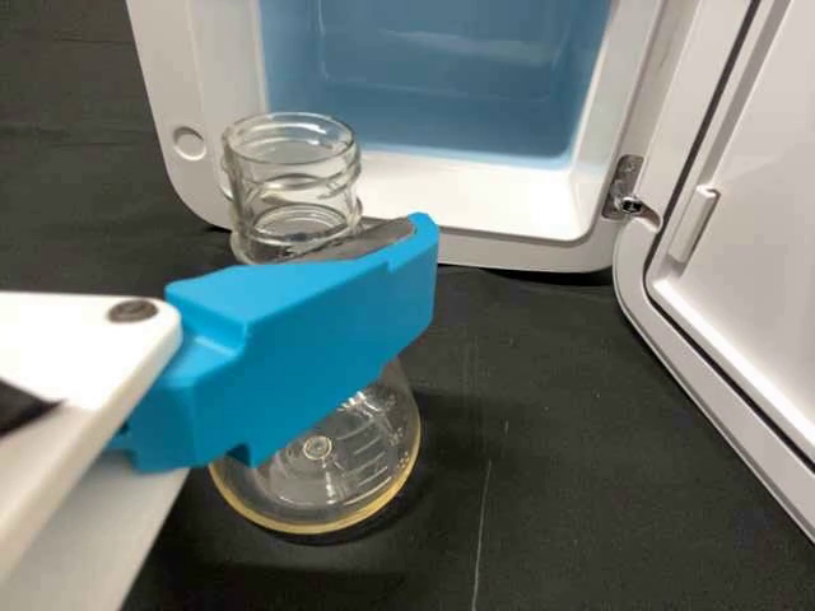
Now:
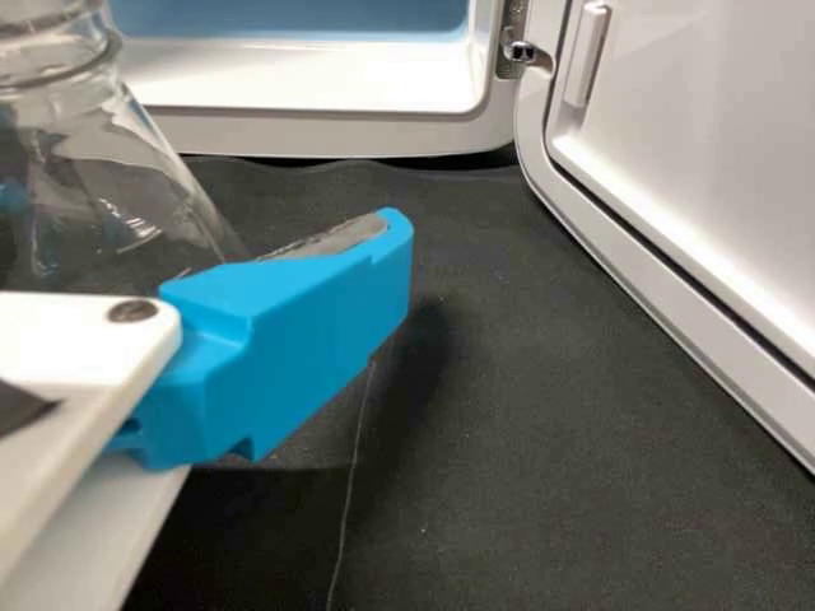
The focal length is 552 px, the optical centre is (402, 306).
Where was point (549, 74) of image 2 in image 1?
[655, 228]
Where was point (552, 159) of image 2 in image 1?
[649, 296]
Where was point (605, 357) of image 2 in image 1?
[694, 483]
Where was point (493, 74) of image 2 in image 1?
[599, 214]
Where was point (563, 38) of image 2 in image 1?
[673, 205]
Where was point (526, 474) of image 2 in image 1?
[627, 583]
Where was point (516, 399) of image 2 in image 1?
[616, 513]
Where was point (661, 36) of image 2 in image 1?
[764, 227]
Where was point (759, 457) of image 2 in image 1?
out of view
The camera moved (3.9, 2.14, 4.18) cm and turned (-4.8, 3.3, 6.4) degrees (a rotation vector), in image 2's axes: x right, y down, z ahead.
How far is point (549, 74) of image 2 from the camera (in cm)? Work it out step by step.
Match in image 1: (655, 228)
Lens distortion: small
Corrected for the turn = (655, 228) rotated by (4.8, -3.3, -6.4) degrees = (609, 157)
Disparity in y = 157 − 74 = 83 px
Pixels from centre = 157 − 306 = -149 px
Depth = (focal length × move down − pixels from centre × move ahead) ÷ disparity = (552 × 2.14 − (-149) × 4.18) ÷ 83 = (1181.28 − (-622.82)) ÷ 83 = 1804.1 ÷ 83 = 21.7 cm
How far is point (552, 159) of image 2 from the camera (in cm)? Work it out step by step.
Match in image 1: (649, 296)
Lens distortion: small
Corrected for the turn = (649, 296) rotated by (4.8, -3.3, -6.4) degrees = (608, 225)
Disparity in y = 225 − 159 = 66 px
Pixels from centre = 225 − 306 = -81 px
Depth = (focal length × move down − pixels from centre × move ahead) ÷ disparity = (552 × 2.14 − (-81) × 4.18) ÷ 66 = (1181.28 − (-338.58)) ÷ 66 = 1519.86 ÷ 66 = 23.0 cm
